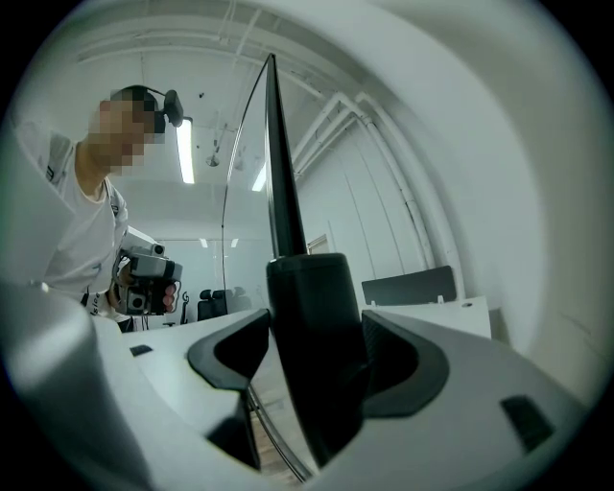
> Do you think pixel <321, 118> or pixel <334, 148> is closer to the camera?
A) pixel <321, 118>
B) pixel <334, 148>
A)
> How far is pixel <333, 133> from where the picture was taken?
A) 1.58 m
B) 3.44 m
A)
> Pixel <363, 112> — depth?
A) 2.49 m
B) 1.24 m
B)
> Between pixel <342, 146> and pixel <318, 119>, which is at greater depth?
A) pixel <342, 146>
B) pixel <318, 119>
A)
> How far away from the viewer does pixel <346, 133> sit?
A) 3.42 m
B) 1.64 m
B)
